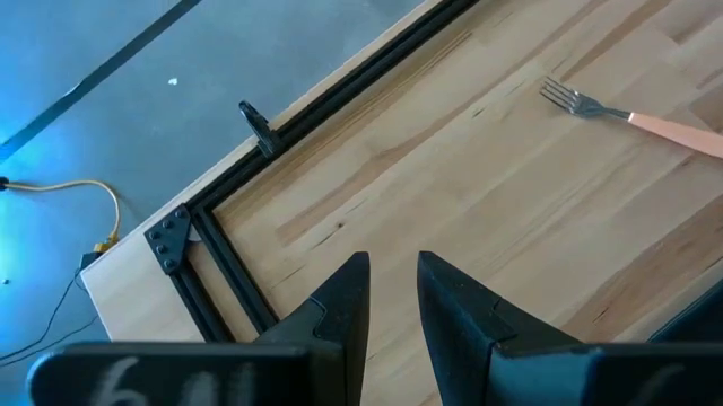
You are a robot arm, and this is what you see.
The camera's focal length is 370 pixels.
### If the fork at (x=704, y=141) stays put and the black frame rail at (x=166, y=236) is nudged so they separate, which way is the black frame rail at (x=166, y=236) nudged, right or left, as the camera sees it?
left

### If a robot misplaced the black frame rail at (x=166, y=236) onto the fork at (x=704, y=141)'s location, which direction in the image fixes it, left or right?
left

